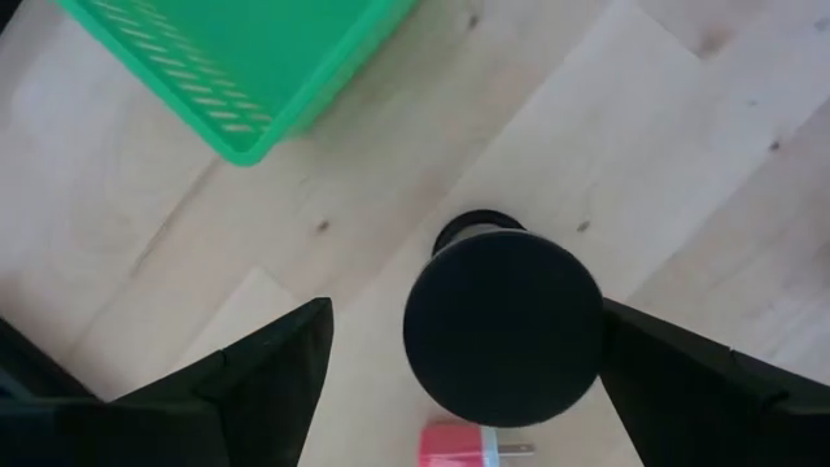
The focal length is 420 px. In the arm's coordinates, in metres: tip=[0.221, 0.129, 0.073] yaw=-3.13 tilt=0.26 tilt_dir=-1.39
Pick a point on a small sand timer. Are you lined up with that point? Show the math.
Small sand timer: at (503, 323)
Going straight down, the gripper lands at: (457, 311)
Offset right in the image ≈ 0.009 m
Offset up in the image ≈ 0.002 m
Image right, in the arm's axes = (cos(yaw), sin(yaw)) = (cos(-3.13), sin(-3.13)) = (-1.000, -0.012)
Image up, in the arm's axes = (-sin(yaw), cos(yaw)) = (0.012, -1.000)
Move = offset right * image right + offset up * image up = 0.009 * (-1.000, -0.012) + 0.002 * (0.012, -1.000) = (-0.009, -0.002) m
Goal = tip + move = (0.221, 0.129) + (-0.009, -0.002) = (0.212, 0.127) m
Distance to move = sqrt((-0.009)^2 + (-0.002)^2) = 0.009 m
Lined up (within 0.02 m)? 0.009 < 0.02, so yes
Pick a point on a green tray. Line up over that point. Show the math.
Green tray: at (234, 65)
Going straight down, the gripper lands at: (457, 311)
Offset right in the image ≈ -0.097 m
Offset up in the image ≈ 0.088 m
Image right, in the arm's axes = (cos(yaw), sin(yaw)) = (cos(-3.13), sin(-3.13)) = (-1.000, -0.012)
Image up, in the arm's axes = (-sin(yaw), cos(yaw)) = (0.012, -1.000)
Move = offset right * image right + offset up * image up = -0.097 * (-1.000, -0.012) + 0.088 * (0.012, -1.000) = (0.098, -0.087) m
Goal = tip + move = (0.221, 0.129) + (0.098, -0.087) = (0.319, 0.042) m
Distance to move = sqrt(0.098^2 + (-0.087)^2) = 0.131 m
Lined up already (within 0.02 m)? 0.131 >= 0.02, so no
